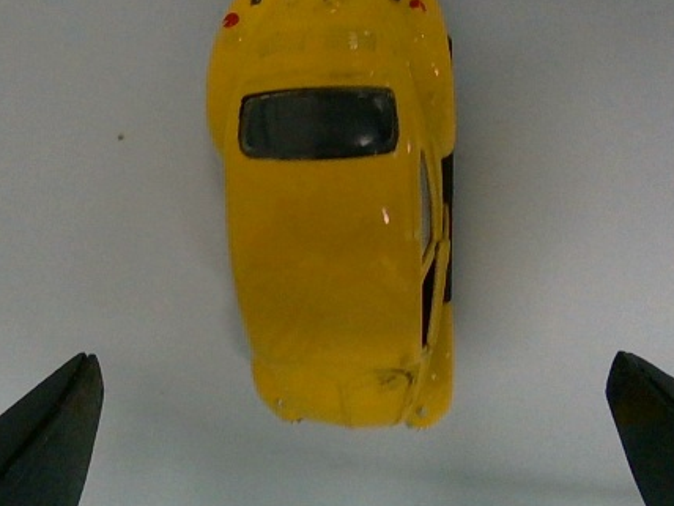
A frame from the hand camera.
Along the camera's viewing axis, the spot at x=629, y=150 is 13 centimeters out.
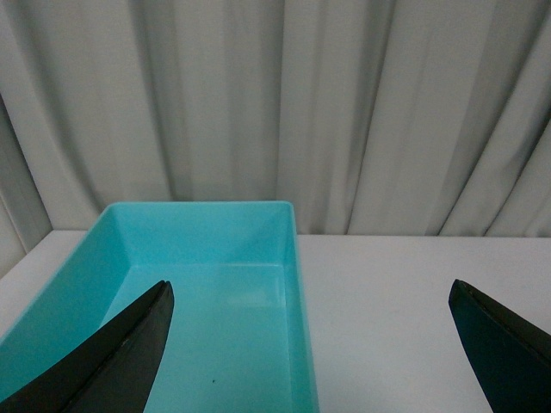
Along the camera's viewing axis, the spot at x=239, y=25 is 40 centimeters out.
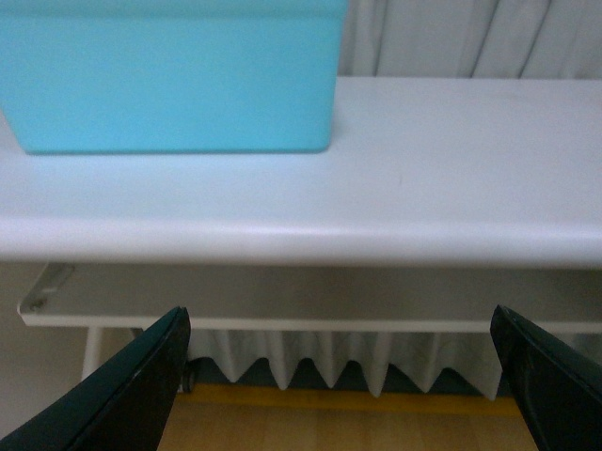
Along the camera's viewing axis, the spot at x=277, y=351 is 83 centimeters out.
